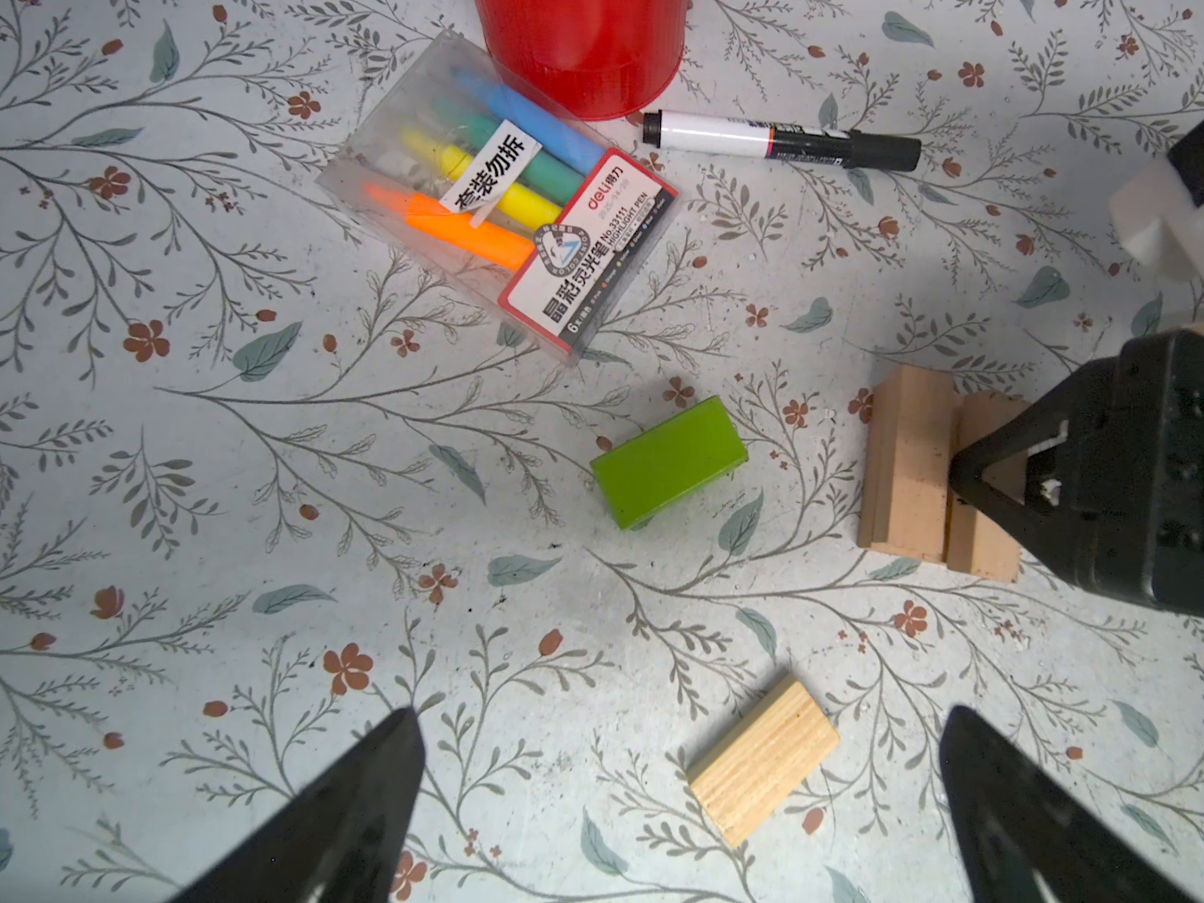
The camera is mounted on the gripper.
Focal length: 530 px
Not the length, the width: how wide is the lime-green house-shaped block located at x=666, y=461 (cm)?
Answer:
3.0
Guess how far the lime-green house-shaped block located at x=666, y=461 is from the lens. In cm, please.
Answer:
21.7
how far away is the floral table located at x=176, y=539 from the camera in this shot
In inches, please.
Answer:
8.7
